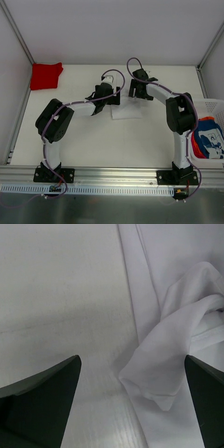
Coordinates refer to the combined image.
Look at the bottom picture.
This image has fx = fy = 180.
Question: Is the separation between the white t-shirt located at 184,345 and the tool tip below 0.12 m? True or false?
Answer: true

